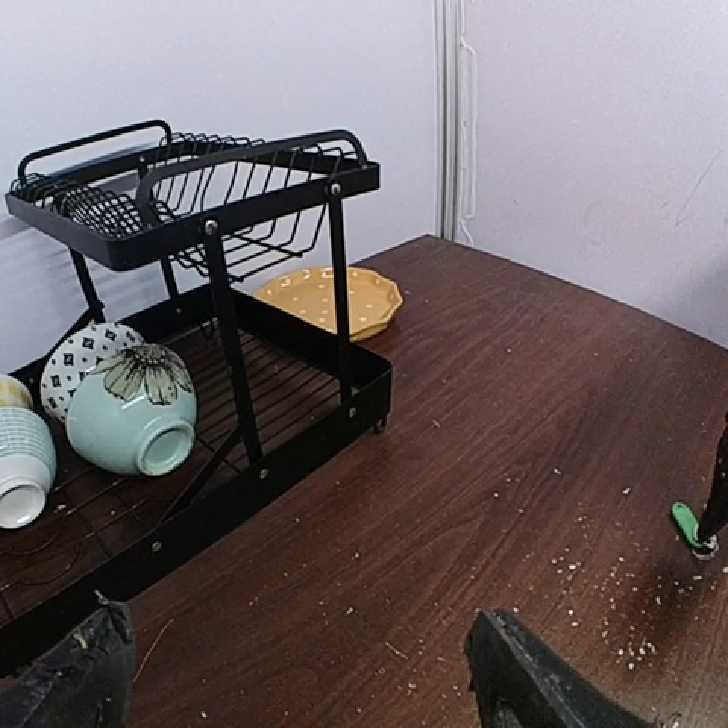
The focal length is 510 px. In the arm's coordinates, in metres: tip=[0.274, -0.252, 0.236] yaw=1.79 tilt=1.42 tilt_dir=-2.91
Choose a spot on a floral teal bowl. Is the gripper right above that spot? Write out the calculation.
Floral teal bowl: pixel (132, 413)
Where the gripper would land: below the picture
Offset right in the picture ~ -0.136 m
Offset up in the picture ~ 0.240 m
Picture right, in the arm's axes = (cos(yaw), sin(yaw)) = (cos(1.79), sin(1.79)) = (-0.217, 0.976)
Picture up, in the arm's axes = (-sin(yaw), cos(yaw)) = (-0.976, -0.217)
Move = offset right * picture right + offset up * picture up = -0.136 * (-0.217, 0.976) + 0.240 * (-0.976, -0.217) = (-0.205, -0.185) m
New position = tip + move = (0.274, -0.252) + (-0.205, -0.185) = (0.069, -0.437) m
Length of the move = sqrt((-0.205)**2 + (-0.185)**2) = 0.276 m
Lined up (within 0.02 m)? 0.276 >= 0.02, so no
